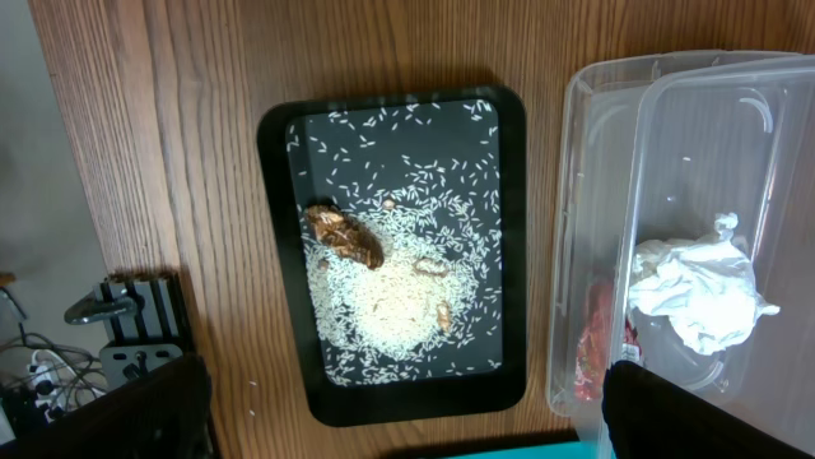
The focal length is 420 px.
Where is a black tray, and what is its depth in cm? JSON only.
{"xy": [481, 390], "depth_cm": 39.4}
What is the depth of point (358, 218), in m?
0.337
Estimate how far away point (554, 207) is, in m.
0.347
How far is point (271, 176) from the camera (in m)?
0.322
